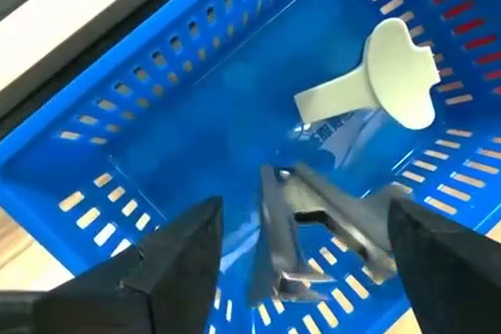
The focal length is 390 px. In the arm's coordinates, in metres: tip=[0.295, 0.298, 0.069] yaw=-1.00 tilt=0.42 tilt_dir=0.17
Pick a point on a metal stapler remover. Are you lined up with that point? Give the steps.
Metal stapler remover: at (336, 218)
Where the gripper would land: (299, 218)
Offset right in the picture ≈ 0.009 m
Offset up in the picture ≈ 0.000 m
Picture right, in the arm's axes = (cos(yaw), sin(yaw)) = (cos(-1.00), sin(-1.00)) = (0.540, -0.841)
Picture up, in the arm's axes = (-sin(yaw), cos(yaw)) = (0.841, 0.540)
Move = offset right × picture right + offset up × picture up = 0.009 × (0.540, -0.841) + 0.000 × (0.841, 0.540) = (0.005, -0.008) m
New position = tip + move = (0.295, 0.298) + (0.005, -0.008) = (0.300, 0.290) m
Distance to move = √(0.005² + (-0.008)²) = 0.009 m
Lined up (within 0.02 m)? 0.009 < 0.02, so yes
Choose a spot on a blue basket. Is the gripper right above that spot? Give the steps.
Blue basket: at (68, 176)
Where the gripper would land: (299, 218)
Offset right in the picture ≈ -0.071 m
Offset up in the picture ≈ 0.013 m
Picture right, in the arm's axes = (cos(yaw), sin(yaw)) = (cos(-1.00), sin(-1.00)) = (0.540, -0.841)
Picture up, in the arm's axes = (-sin(yaw), cos(yaw)) = (0.841, 0.540)
Move = offset right × picture right + offset up × picture up = -0.071 × (0.540, -0.841) + 0.013 × (0.841, 0.540) = (-0.027, 0.067) m
New position = tip + move = (0.295, 0.298) + (-0.027, 0.067) = (0.268, 0.365) m
Distance to move = √((-0.027)² + 0.067²) = 0.072 m
Lined up (within 0.02 m)? 0.072 ≥ 0.02, so no
